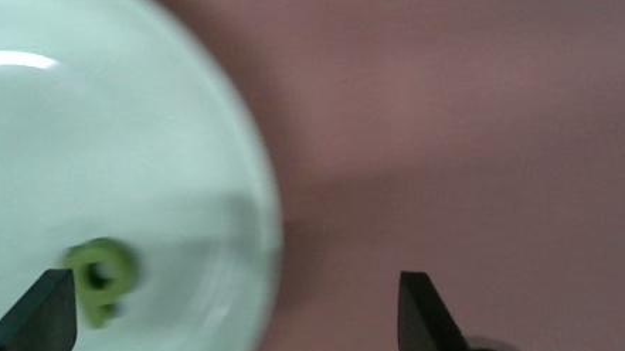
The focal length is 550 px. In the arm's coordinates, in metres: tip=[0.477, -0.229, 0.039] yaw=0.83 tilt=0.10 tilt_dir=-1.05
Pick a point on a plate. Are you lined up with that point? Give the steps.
Plate: pixel (16, 111)
Spot straight below the gripper: (243, 260)
Offset right in the image ≈ -0.082 m
Offset up in the image ≈ 0.051 m
Image right, in the arm's axes = (cos(yaw), sin(yaw)) = (cos(0.83), sin(0.83)) = (0.675, 0.738)
Image up, in the arm's axes = (-sin(yaw), cos(yaw)) = (-0.738, 0.675)
Move = offset right × image right + offset up × image up = -0.082 × (0.675, 0.738) + 0.051 × (-0.738, 0.675) = (-0.093, -0.026) m
New position = tip + move = (0.477, -0.229) + (-0.093, -0.026) = (0.384, -0.255) m
Length of the move = √((-0.093)² + (-0.026)²) = 0.097 m
Lined up (within 0.02 m)? 0.097 ≥ 0.02, so no
